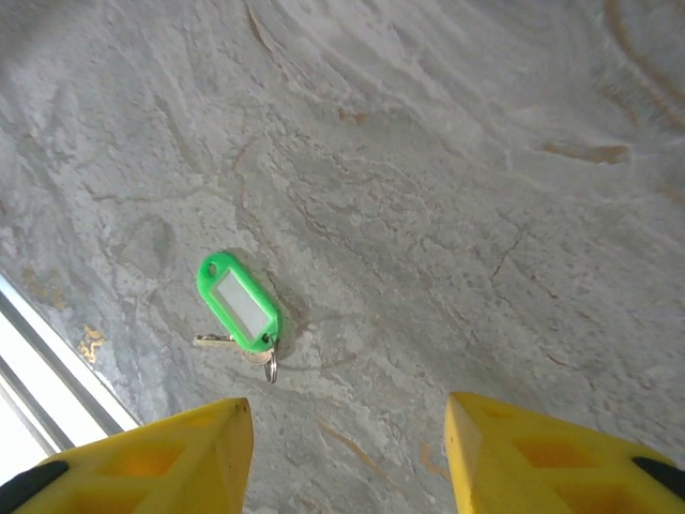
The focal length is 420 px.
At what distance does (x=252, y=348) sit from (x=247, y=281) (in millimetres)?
27

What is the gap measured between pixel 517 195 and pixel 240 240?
10.9cm

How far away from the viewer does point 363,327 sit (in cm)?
15.6

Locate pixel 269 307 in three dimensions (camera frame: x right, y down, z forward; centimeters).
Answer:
(-3.0, 2.0, 16.7)

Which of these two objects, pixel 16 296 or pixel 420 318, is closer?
pixel 420 318

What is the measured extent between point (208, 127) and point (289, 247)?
67 mm

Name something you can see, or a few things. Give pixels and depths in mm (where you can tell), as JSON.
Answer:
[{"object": "green plastic tag", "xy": [238, 302], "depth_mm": 174}, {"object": "thin silvery key", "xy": [214, 339], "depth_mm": 180}, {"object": "small metal keyring", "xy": [271, 369]}]

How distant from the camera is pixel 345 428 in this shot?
0.519 feet

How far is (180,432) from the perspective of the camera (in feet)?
0.24

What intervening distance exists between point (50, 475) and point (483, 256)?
0.12 metres

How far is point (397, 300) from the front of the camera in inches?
5.96

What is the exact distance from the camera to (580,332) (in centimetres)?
13.0

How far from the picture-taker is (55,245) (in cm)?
21.9

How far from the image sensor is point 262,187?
0.17 meters

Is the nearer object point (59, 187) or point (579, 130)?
point (579, 130)

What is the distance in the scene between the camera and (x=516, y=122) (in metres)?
0.14

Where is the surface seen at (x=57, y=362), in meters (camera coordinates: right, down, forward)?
(-0.152, 0.056, 0.219)

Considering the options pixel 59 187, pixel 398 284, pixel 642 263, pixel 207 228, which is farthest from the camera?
pixel 59 187
